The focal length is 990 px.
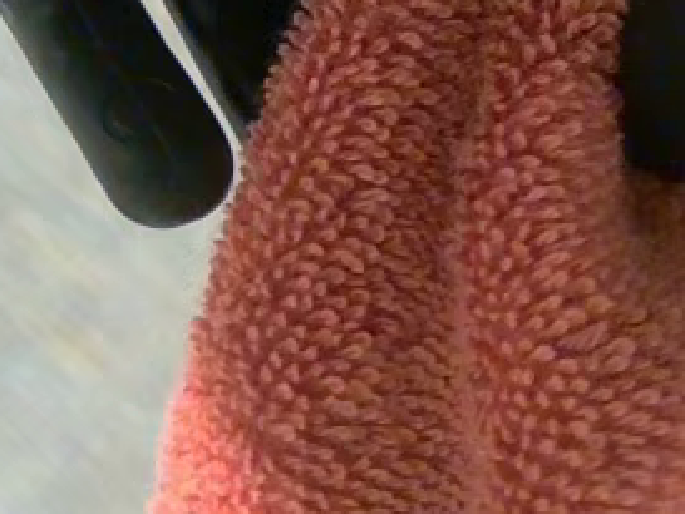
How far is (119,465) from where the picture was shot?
677 mm

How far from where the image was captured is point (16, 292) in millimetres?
650

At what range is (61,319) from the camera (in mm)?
658

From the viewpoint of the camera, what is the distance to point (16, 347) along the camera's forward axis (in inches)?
25.71

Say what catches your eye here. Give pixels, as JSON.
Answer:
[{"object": "towel", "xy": [498, 427]}]

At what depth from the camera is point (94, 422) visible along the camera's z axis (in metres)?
0.671

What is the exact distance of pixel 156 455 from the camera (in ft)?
2.241
